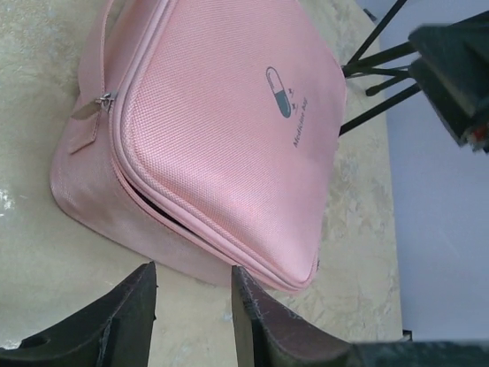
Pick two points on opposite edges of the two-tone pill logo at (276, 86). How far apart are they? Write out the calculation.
Real size ≈ 4.1 cm
Opposite edges: (268, 67), (289, 116)
Size in pixels = √((289 - 268)² + (116 - 67)²) = 53 px
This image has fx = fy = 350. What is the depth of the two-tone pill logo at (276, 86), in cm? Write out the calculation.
Depth = focal length · real size / size in pixels = 350 · 4.1 / 53 = 27.1 cm
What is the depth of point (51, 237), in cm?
23.5
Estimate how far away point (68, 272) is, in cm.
24.1
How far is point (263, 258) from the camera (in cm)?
24.9
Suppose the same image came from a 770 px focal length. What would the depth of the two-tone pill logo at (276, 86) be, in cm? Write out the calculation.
Depth = focal length · real size / size in pixels = 770 · 4.1 / 53 = 59.6 cm
